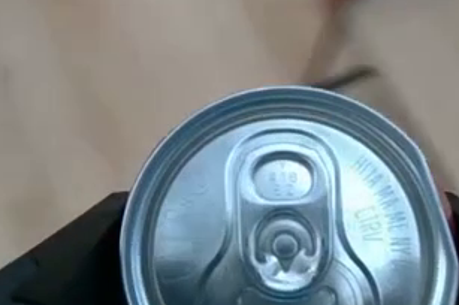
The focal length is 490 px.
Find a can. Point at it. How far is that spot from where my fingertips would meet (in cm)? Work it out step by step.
Where the fingertips would meet: pixel (286, 226), depth: about 10.9 cm
Can: pixel (290, 263), depth: about 7.6 cm
Ahead = object depth - fingertip depth = 7.6 - 10.9 = -3.3 cm
Right of the fingertips: about -0.2 cm
Down from the fingertips: about 0.0 cm
Total distance = sqrt(ahead^2 + right^2 + down^2) = sqrt((-3.3)^2 + (-0.2)^2 + 0.0^2) = 3.3 cm
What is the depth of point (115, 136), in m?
0.46
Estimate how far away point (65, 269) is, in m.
0.07
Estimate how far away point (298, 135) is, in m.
0.08
